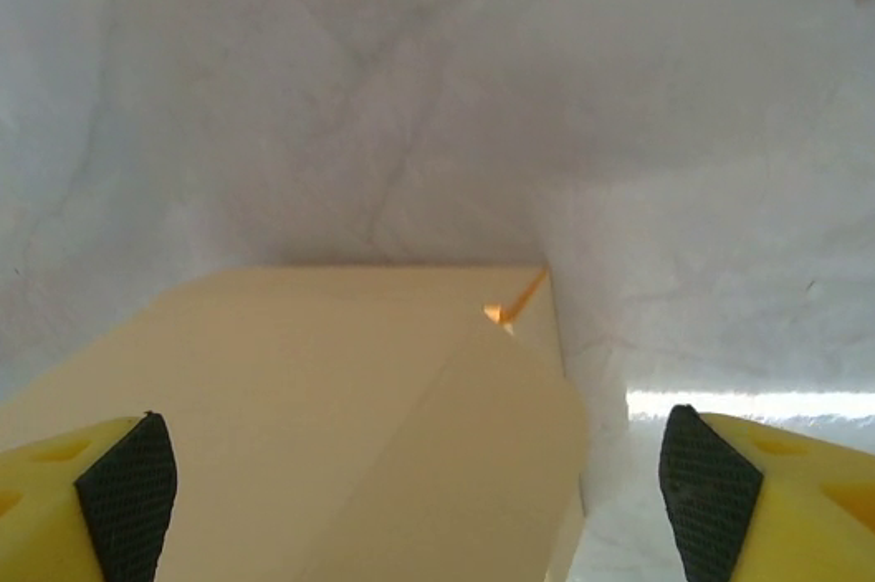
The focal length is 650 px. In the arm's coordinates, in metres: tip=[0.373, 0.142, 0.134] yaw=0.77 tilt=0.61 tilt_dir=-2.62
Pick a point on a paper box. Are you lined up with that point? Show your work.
Paper box: pixel (389, 384)
Spot straight below the gripper: (649, 211)
Gap right in the picture ~ -0.041 m
Gap up in the picture ~ -0.032 m
Picture right, in the arm's axes = (cos(yaw), sin(yaw)) = (cos(0.77), sin(0.77)) = (0.718, 0.696)
Picture up, in the arm's axes = (-sin(yaw), cos(yaw)) = (-0.696, 0.718)
Move = gap right * picture right + gap up * picture up = -0.041 * (0.718, 0.696) + (-0.032) * (-0.696, 0.718) = (-0.007, -0.052) m
New position = tip + move = (0.373, 0.142) + (-0.007, -0.052) = (0.366, 0.090) m
Distance to move = sqrt((-0.007)**2 + (-0.052)**2) = 0.052 m
Lined up (within 0.02 m)? 0.052 >= 0.02, so no
